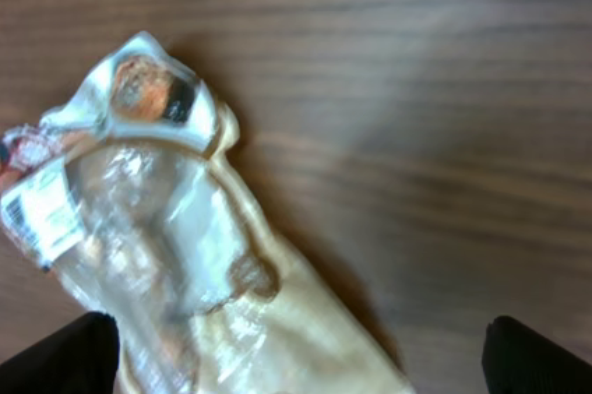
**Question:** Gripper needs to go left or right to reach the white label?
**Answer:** Left

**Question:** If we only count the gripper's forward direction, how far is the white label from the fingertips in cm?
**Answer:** 10.2 centimetres

